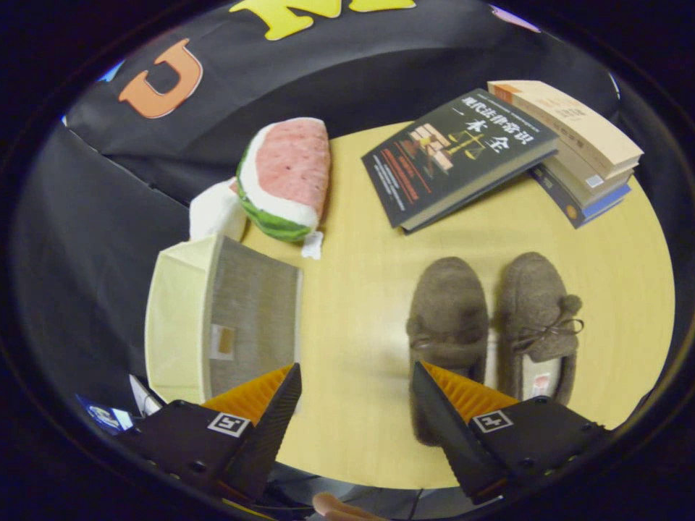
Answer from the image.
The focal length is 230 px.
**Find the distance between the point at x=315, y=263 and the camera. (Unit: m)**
0.373

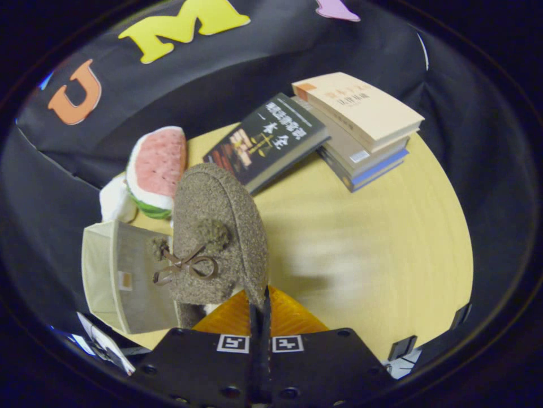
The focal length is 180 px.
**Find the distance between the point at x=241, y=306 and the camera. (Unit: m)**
0.102

